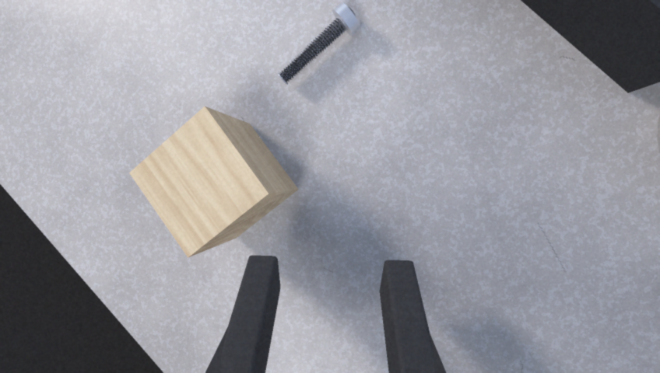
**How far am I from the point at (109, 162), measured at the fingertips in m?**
Roughly 0.113 m.

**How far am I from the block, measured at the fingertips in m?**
Roughly 0.048 m.

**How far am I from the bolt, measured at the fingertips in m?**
Roughly 0.084 m.

